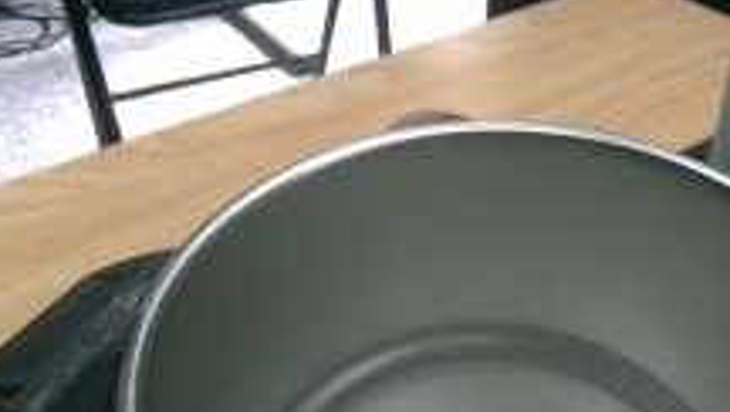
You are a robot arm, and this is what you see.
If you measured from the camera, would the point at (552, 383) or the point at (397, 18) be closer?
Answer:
the point at (552, 383)
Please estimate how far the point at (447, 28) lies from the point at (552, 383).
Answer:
approximately 1.728 m
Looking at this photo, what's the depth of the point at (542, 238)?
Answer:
approximately 0.097 m
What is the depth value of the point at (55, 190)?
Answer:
approximately 0.333 m
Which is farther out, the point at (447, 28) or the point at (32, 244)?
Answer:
the point at (447, 28)
